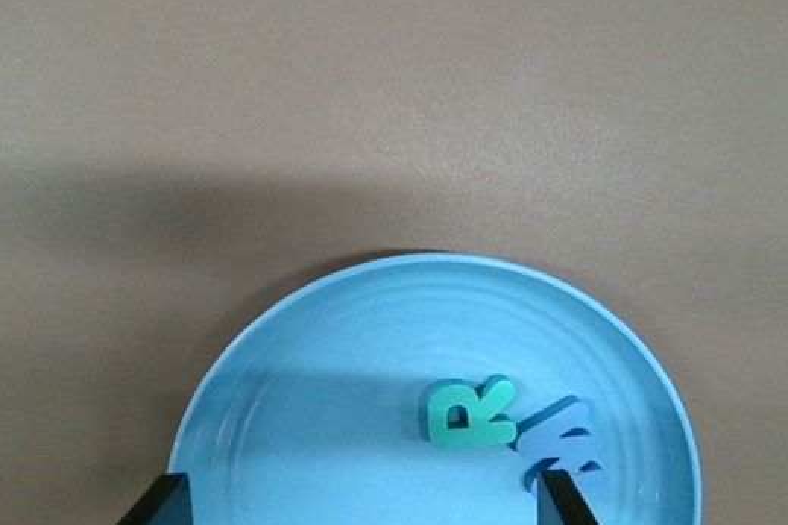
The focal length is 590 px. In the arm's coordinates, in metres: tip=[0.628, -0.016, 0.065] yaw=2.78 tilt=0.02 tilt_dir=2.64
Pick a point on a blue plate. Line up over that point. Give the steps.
Blue plate: at (337, 521)
Where the gripper would land: (370, 400)
Error right in the image ≈ -0.014 m
Error up in the image ≈ -0.049 m
Image right, in the arm's axes = (cos(yaw), sin(yaw)) = (cos(2.78), sin(2.78)) = (-0.935, 0.354)
Image up, in the arm's axes = (-sin(yaw), cos(yaw)) = (-0.354, -0.935)
Move = error right * image right + error up * image up = -0.014 * (-0.935, 0.354) + (-0.049) * (-0.354, -0.935) = (0.030, 0.041) m
Target = tip + move = (0.628, -0.016) + (0.030, 0.041) = (0.658, 0.025) m
Distance to move = sqrt(0.030^2 + 0.041^2) = 0.051 m
Already lined up (within 0.02 m)? 0.051 >= 0.02, so no
